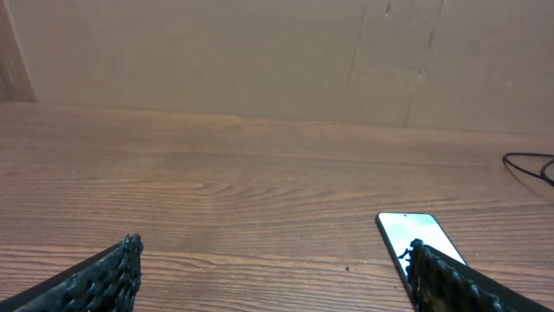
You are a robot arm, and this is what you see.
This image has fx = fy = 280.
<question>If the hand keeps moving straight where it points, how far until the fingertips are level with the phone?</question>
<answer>around 198 mm</answer>
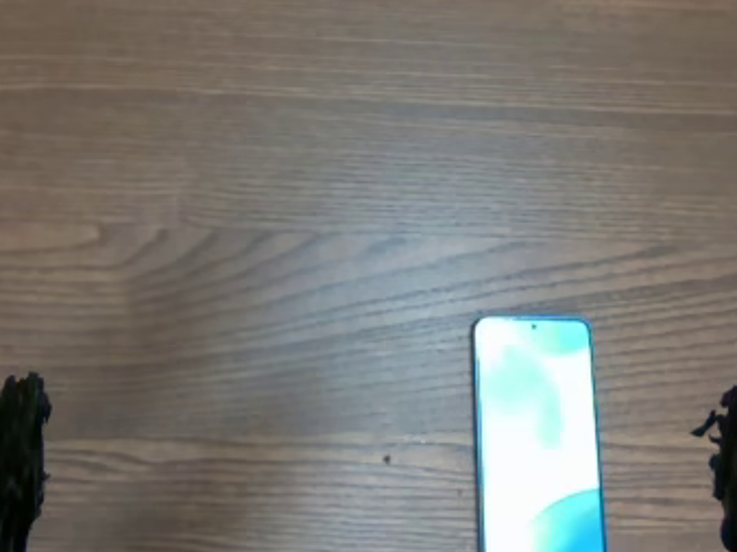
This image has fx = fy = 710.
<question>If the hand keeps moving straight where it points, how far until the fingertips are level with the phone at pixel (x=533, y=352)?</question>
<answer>around 276 mm</answer>
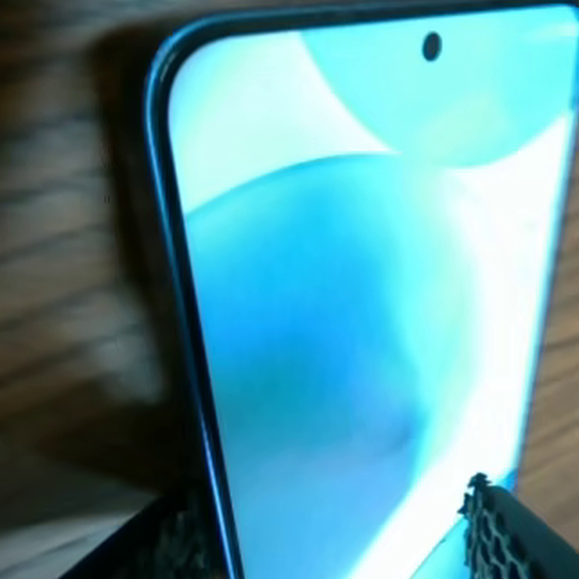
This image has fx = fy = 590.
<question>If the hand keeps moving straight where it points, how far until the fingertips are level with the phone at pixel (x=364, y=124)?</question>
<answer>around 8 mm</answer>
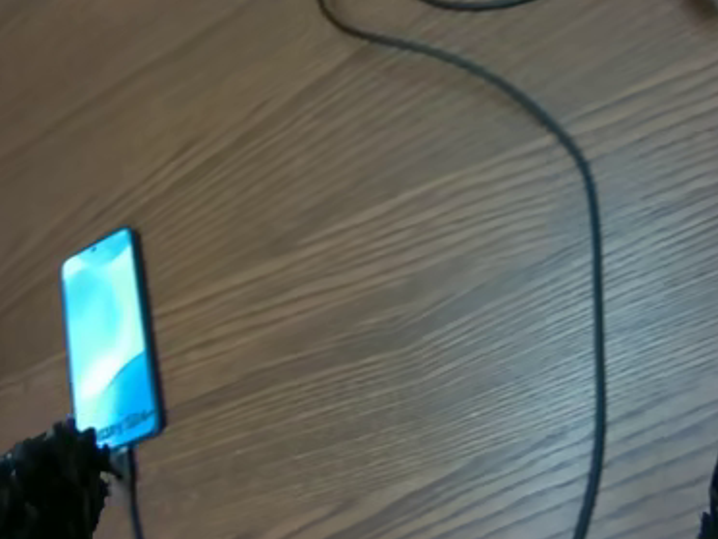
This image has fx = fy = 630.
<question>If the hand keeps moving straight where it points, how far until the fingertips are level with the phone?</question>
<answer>around 287 mm</answer>
